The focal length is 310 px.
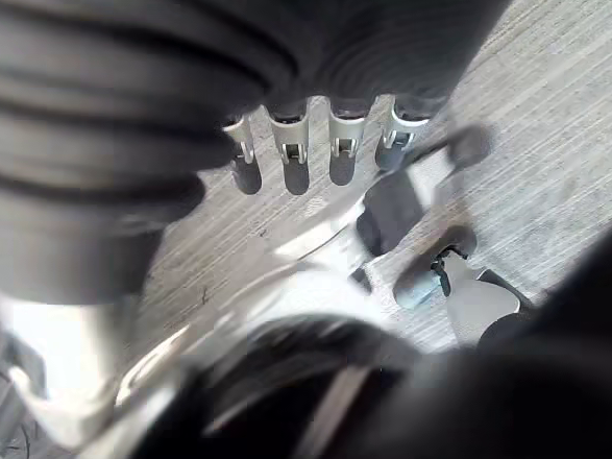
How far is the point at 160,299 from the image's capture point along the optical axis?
0.706 metres

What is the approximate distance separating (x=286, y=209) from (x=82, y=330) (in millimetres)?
575

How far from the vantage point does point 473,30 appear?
73mm

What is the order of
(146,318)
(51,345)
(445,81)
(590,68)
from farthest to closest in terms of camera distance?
(146,318), (590,68), (445,81), (51,345)

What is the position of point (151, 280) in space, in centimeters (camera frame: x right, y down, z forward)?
(-34.8, 11.5, 70.3)

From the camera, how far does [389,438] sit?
7.0cm

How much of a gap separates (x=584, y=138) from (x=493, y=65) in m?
0.197

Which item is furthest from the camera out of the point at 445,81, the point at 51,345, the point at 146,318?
the point at 146,318

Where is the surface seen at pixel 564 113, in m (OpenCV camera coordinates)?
(0.435, -0.195, 0.541)

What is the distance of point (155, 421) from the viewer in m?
0.117

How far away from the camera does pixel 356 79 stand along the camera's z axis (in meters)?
0.071

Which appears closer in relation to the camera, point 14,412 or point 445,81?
point 445,81

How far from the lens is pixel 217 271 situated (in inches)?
26.56

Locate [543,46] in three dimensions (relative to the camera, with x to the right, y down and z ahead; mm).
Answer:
(394, -303, 537)

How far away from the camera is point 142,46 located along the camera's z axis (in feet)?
0.145

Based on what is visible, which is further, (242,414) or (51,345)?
(242,414)

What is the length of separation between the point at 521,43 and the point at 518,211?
0.917 feet

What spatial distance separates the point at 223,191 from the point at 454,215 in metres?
0.450

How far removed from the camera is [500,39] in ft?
1.793

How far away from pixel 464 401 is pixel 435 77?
0.085m

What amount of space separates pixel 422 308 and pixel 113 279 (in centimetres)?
64.1

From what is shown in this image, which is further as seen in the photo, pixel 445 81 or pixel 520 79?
pixel 520 79

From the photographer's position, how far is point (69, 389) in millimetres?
70
